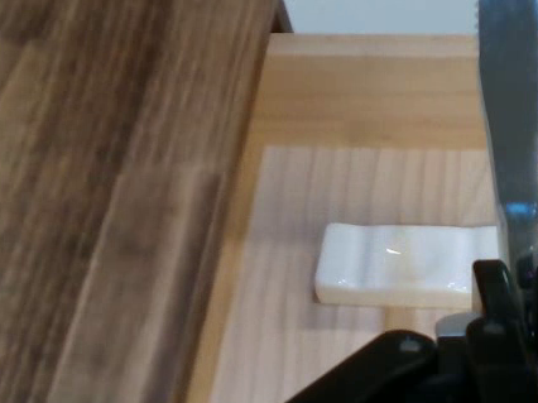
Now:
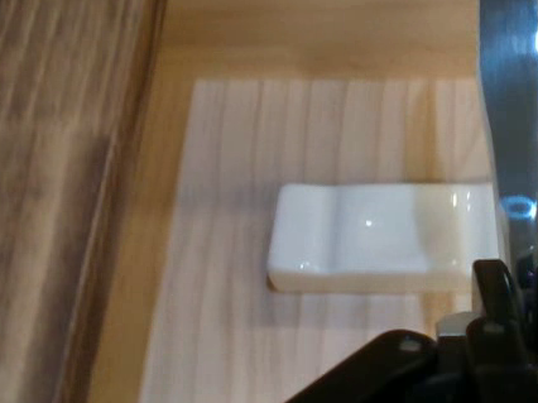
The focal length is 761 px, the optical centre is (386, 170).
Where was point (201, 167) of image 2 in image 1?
[266, 209]
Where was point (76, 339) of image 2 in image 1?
[197, 304]
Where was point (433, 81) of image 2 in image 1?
[444, 151]
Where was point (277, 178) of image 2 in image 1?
[323, 219]
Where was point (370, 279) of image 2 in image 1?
[391, 295]
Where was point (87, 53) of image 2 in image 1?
[207, 120]
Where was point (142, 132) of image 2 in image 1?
[239, 174]
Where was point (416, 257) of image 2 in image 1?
[425, 279]
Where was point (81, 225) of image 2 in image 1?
[202, 232]
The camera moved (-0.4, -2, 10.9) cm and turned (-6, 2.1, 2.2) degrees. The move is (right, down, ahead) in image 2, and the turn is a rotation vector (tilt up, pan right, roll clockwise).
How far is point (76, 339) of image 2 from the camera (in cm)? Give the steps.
Match in image 1: (197, 304)
Lens distortion: small
With the camera's turn undone = (197, 304) rotated by (6, -2.1, -2.2) degrees = (174, 232)
Shift in y = 232 - 339 = -107 px
Pixels from centre = 232 - 170 = 62 px
Depth = (focal length × move down - pixels from centre × move ahead) / shift = (761 × (-2) - 62 × 10.9) / (-107) = (-1522 - 675.8) / (-107) = -2197.8 / (-107) = 20.5 cm
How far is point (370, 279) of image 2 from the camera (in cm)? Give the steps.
Match in image 1: (391, 295)
Lens distortion: small
With the camera's turn undone = (391, 295) rotated by (6, -2.1, -2.2) degrees = (366, 215)
Shift in y = 215 - 279 = -64 px
Pixels from centre = 215 - 170 = 45 px
Depth = (focal length × move down - pixels from centre × move ahead) / shift = (761 × (-2) - 45 × 10.9) / (-64) = (-1522 - 490.5) / (-64) = -2012.5 / (-64) = 31.4 cm
